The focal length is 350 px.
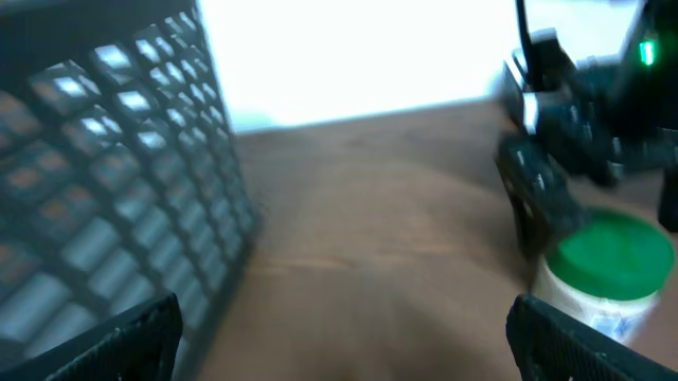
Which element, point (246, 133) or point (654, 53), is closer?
point (654, 53)

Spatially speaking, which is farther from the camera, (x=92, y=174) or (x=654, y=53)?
(x=92, y=174)

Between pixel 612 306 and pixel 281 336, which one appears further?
pixel 281 336

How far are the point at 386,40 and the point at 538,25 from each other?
234 millimetres

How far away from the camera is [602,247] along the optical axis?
0.706 ft

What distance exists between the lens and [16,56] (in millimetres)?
135

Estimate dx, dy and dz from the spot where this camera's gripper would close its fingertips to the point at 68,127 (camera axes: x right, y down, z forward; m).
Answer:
(-0.124, -0.063, 0.061)

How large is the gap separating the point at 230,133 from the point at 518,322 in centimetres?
28.2

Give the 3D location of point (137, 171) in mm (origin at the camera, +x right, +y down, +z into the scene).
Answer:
(-119, -11, 198)

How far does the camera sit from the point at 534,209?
18.8 centimetres

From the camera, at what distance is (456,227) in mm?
366

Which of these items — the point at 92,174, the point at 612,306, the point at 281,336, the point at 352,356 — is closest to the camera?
the point at 92,174

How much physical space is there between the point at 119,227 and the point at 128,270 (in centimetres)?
2.7

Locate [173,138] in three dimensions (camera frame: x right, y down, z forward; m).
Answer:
(-0.113, -0.036, 0.230)

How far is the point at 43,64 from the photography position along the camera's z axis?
0.476ft

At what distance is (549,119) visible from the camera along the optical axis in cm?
19.2

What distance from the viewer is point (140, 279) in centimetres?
20.2

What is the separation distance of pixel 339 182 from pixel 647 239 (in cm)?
32.1

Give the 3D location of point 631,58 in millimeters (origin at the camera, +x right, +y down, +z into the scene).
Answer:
(132, -60, 155)

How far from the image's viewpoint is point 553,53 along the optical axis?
239mm

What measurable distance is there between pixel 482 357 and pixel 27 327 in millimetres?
270

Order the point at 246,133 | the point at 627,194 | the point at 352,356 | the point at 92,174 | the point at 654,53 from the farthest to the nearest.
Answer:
the point at 246,133
the point at 627,194
the point at 352,356
the point at 92,174
the point at 654,53

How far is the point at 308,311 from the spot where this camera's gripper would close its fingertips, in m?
0.231

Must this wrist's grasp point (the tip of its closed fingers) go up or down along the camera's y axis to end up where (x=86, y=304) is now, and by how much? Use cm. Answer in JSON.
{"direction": "down", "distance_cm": 2.2}

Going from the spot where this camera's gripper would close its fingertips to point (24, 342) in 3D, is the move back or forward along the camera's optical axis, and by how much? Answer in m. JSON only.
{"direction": "forward", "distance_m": 0.045}

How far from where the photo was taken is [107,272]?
179mm

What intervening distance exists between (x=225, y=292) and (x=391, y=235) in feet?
0.577
